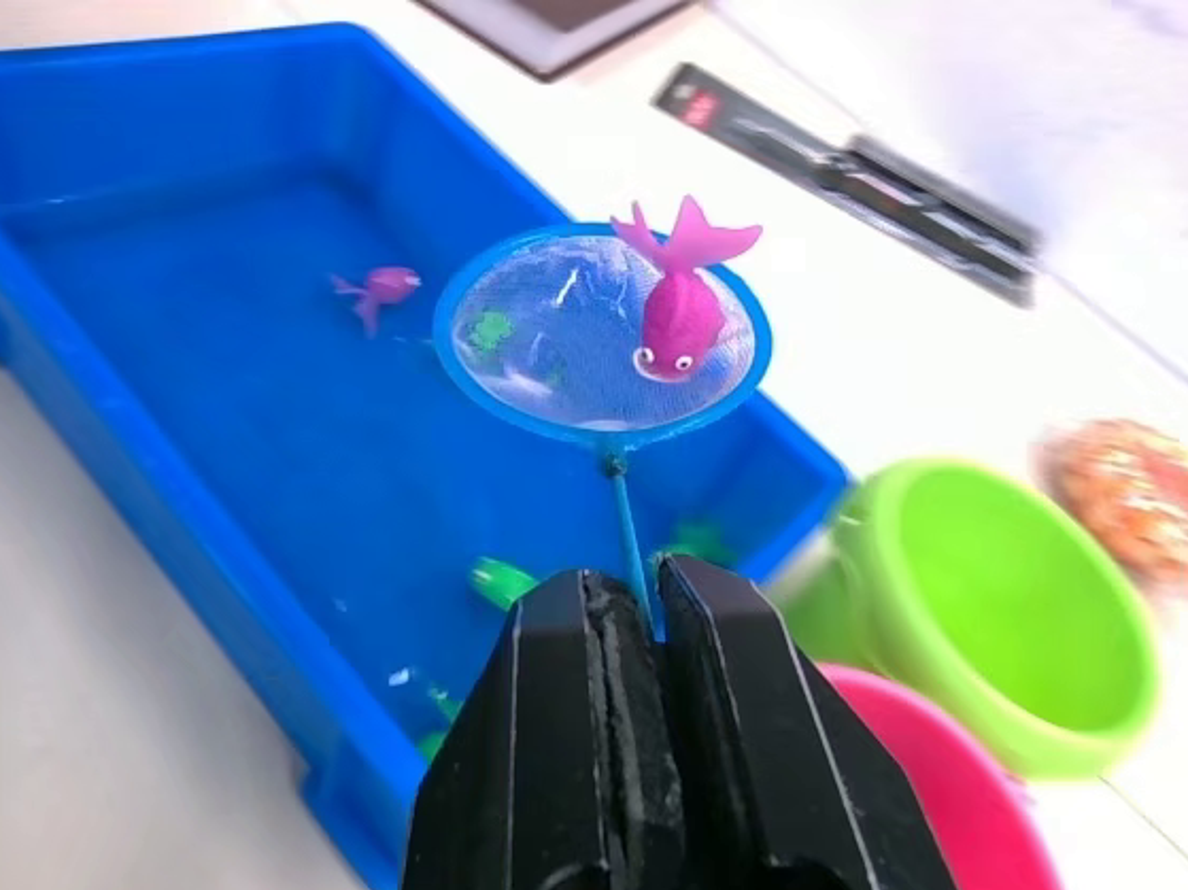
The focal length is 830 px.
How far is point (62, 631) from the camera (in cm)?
24.6
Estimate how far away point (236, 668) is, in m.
0.25
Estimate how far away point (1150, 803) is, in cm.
36.3
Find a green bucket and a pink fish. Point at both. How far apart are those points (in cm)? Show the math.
Green bucket: at (961, 589), depth ≈ 31.6 cm
Pink fish: at (389, 285), depth ≈ 34.0 cm
Gap in the image plane ≈ 25.5 cm
Depth gap = 34.0 - 31.6 = 2.4 cm
Straight-line distance = √(gap in the image plane² + depth gap²) = √(25.5² + 2.4²) = 25.6 cm
